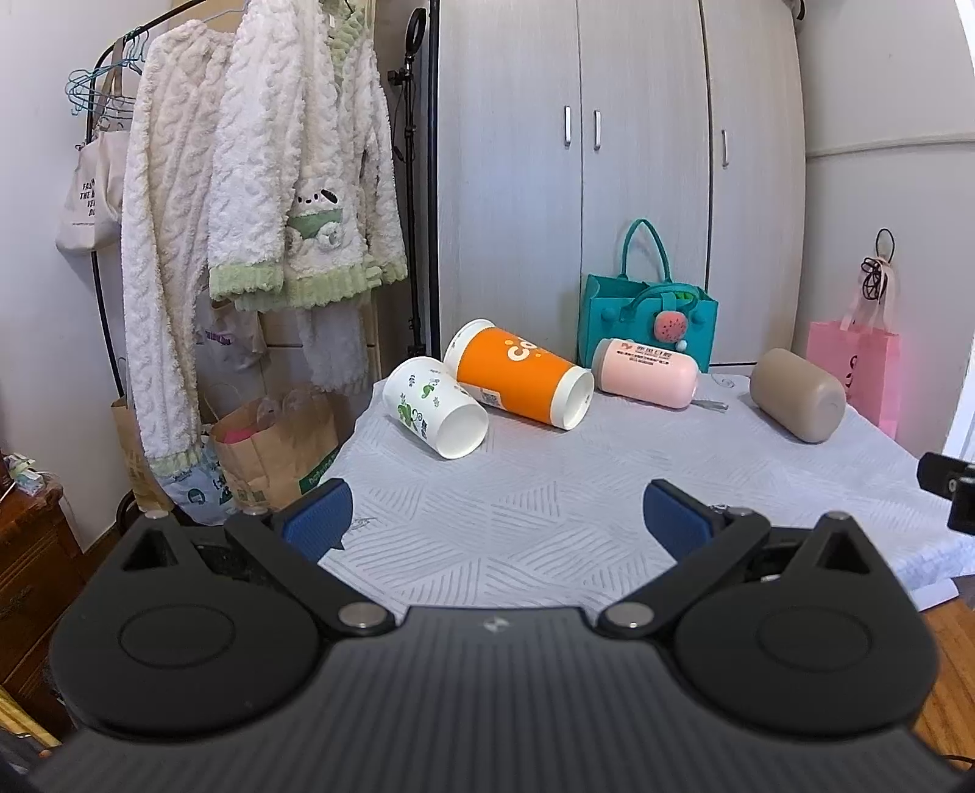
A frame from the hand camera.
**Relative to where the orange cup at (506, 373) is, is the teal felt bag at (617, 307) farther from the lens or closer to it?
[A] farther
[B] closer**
[A]

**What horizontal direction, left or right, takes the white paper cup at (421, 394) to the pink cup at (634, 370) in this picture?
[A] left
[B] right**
[B]

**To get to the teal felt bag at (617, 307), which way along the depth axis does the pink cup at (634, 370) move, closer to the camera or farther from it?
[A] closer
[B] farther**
[B]

